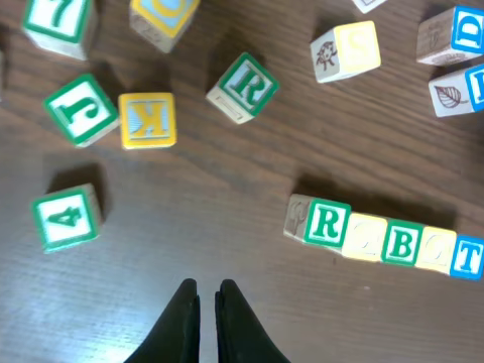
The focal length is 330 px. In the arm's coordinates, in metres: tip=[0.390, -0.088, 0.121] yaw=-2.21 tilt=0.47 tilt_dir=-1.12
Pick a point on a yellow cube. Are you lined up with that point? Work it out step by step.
Yellow cube: pixel (147, 109)
Spot straight below the gripper: (158, 224)
Offset right in the picture ≈ -0.009 m
Offset up in the picture ≈ 0.071 m
Picture right, in the arm's axes = (cos(yaw), sin(yaw)) = (cos(-2.21), sin(-2.21)) = (-0.597, -0.803)
Picture up, in the arm's axes = (-sin(yaw), cos(yaw)) = (0.803, -0.597)
Move = offset right × picture right + offset up × picture up = -0.009 × (-0.597, -0.803) + 0.071 × (0.803, -0.597) = (0.062, -0.035) m
Target = tip + move = (0.390, -0.088) + (0.062, -0.035) = (0.452, -0.123) m
Length of the move = √(0.062² + (-0.035)²) = 0.071 m
Lined up (within 0.02 m)? 0.071 ≥ 0.02, so no
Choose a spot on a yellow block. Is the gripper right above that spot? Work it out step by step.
Yellow block: pixel (367, 226)
Spot straight below the gripper: (158, 224)
Offset right in the picture ≈ 0.137 m
Offset up in the picture ≈ 0.000 m
Picture right, in the arm's axes = (cos(yaw), sin(yaw)) = (cos(-2.21), sin(-2.21)) = (-0.597, -0.803)
Picture up, in the arm's axes = (-sin(yaw), cos(yaw)) = (0.803, -0.597)
Move = offset right × picture right + offset up × picture up = 0.137 × (-0.597, -0.803) + 0.000 × (0.803, -0.597) = (-0.082, -0.110) m
Target = tip + move = (0.390, -0.088) + (-0.082, -0.110) = (0.308, -0.198) m
Length of the move = √((-0.082)² + (-0.110)²) = 0.137 m
Lined up (within 0.02 m)? 0.137 ≥ 0.02, so no
